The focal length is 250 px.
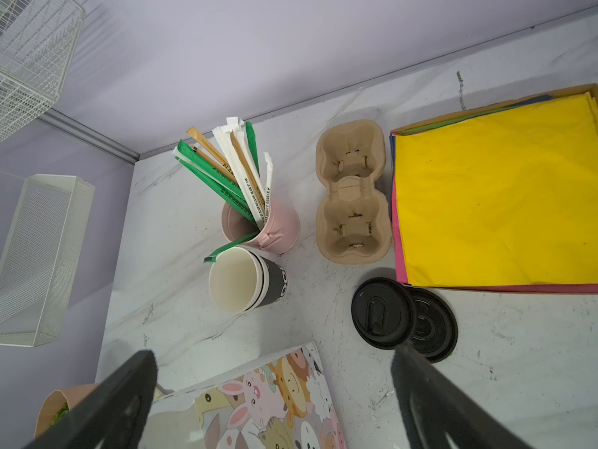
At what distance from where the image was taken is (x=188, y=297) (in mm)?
536

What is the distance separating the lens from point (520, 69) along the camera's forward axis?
39.1cm

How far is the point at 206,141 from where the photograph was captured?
33.6 centimetres

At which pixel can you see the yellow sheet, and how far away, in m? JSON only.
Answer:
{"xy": [510, 194], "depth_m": 0.320}

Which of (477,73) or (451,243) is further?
(477,73)

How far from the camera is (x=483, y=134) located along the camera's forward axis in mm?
343

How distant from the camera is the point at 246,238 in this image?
39.5 cm

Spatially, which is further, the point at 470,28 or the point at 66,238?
the point at 66,238

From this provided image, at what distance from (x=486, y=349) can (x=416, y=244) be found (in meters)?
0.142

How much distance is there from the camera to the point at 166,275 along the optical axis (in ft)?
1.891

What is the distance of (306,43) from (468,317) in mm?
450

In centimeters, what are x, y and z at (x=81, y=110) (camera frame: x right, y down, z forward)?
(-54.6, -26.6, 56.6)

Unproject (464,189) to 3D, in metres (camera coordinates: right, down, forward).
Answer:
(0.203, -0.041, 0.338)

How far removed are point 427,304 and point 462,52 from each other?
1.226 feet

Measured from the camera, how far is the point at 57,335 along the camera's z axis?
18.34 inches

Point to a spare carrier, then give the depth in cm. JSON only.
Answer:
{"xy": [354, 190], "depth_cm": 38.8}

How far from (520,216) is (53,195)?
880 mm

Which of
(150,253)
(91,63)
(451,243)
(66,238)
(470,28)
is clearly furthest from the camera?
(150,253)

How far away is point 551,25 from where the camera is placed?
15.54 inches
